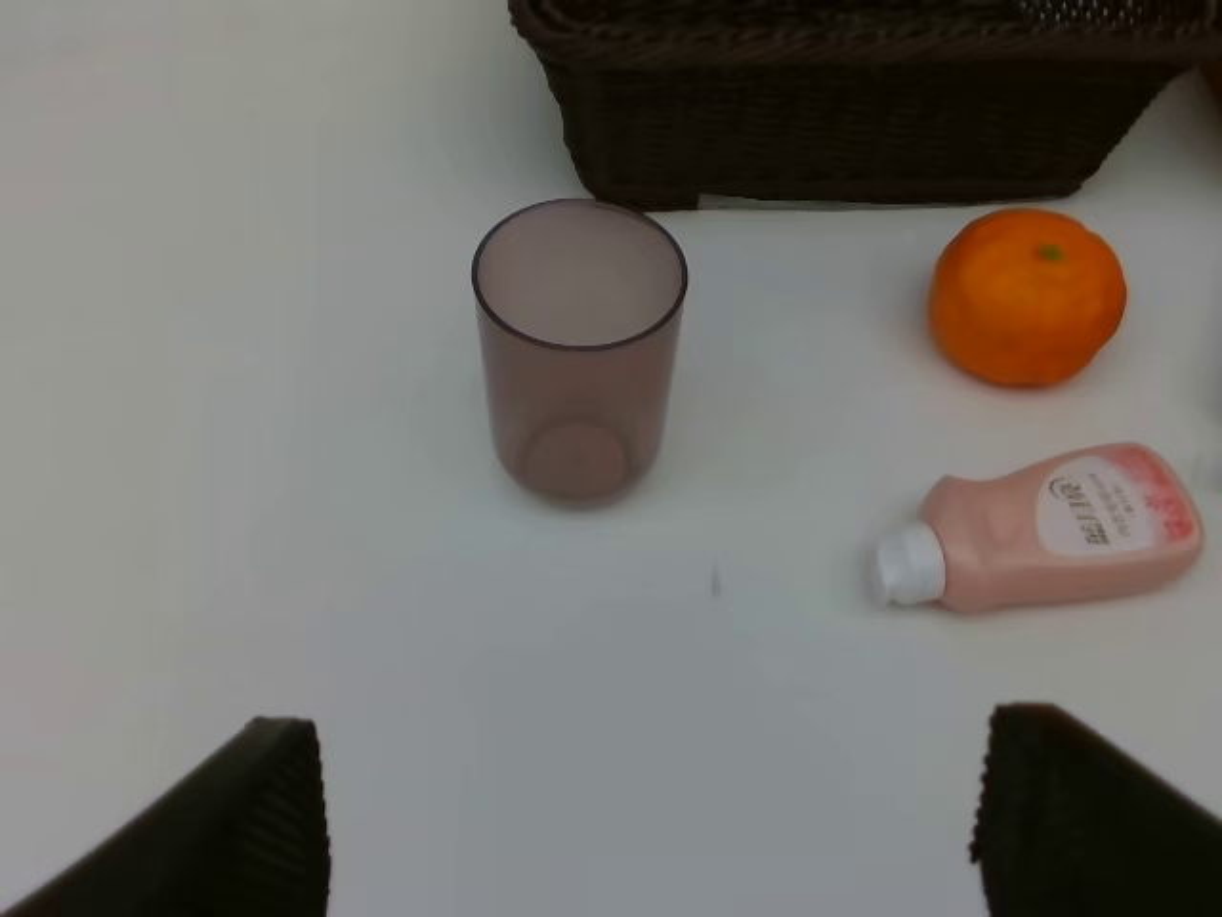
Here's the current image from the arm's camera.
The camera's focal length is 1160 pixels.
- distance from camera to the cup at (577, 348) (centimetres): 35.7
- estimated width of the cup at (577, 348) (centimetres): 6.6
- range to the pink bottle at (1060, 533) (centimetres): 40.3
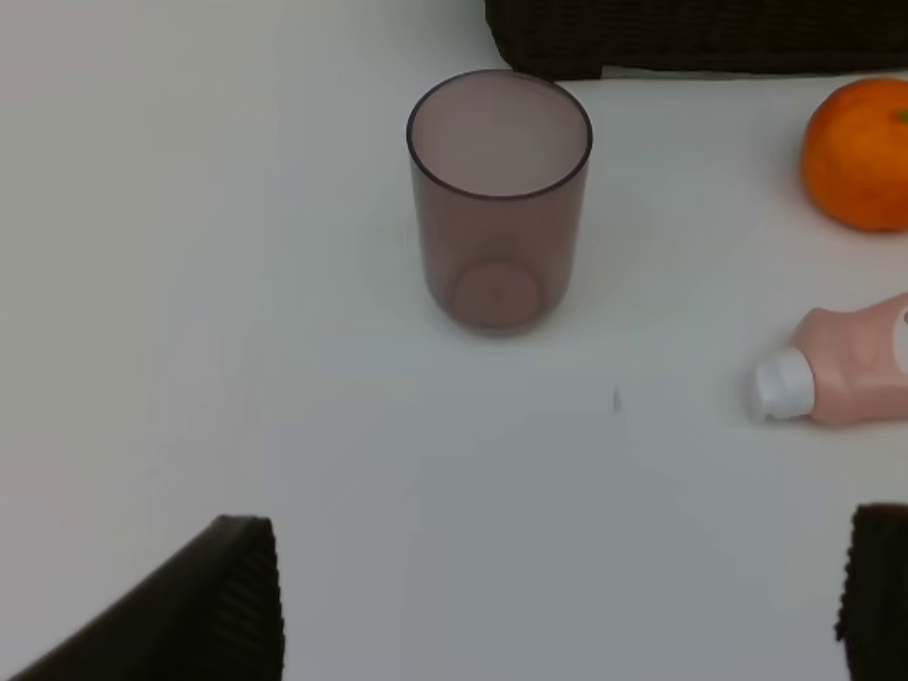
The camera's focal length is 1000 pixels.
- distance from camera to the cup at (499, 204) (centimetres): 36.0
